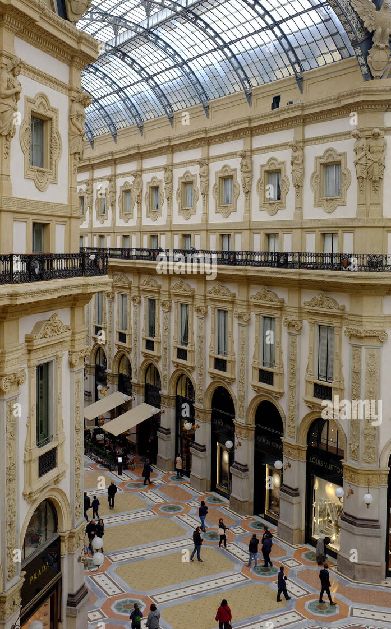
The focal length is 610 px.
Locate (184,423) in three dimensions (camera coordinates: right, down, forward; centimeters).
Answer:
(-58, 586, 3284)

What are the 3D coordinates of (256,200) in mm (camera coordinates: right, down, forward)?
(2918, -5504, 29010)

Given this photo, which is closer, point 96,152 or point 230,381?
point 230,381

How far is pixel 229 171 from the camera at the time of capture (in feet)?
100.0

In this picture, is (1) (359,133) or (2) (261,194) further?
(2) (261,194)

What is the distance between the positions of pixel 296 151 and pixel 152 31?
13.4m

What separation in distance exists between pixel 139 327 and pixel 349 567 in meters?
18.9

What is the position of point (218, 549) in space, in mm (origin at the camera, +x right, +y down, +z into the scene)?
(954, 9767, 25638)

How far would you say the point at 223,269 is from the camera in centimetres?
2930

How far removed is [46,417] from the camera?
1625 cm

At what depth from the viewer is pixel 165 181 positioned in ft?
116

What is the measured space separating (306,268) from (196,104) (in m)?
14.2

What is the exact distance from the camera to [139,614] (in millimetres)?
18803

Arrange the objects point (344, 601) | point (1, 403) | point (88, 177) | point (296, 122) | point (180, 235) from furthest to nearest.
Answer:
point (88, 177), point (180, 235), point (296, 122), point (344, 601), point (1, 403)

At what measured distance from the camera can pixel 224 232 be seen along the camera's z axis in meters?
31.2

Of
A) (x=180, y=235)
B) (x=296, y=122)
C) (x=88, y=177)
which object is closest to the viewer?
(x=296, y=122)

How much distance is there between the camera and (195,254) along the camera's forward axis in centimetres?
3218

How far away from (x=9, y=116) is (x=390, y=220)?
1491 cm

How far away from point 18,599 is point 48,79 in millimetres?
12923

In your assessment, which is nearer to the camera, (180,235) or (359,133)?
(359,133)

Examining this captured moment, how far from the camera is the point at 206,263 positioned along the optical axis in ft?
102

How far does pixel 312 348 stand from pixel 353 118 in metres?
9.35

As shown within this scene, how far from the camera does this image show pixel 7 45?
44.5ft
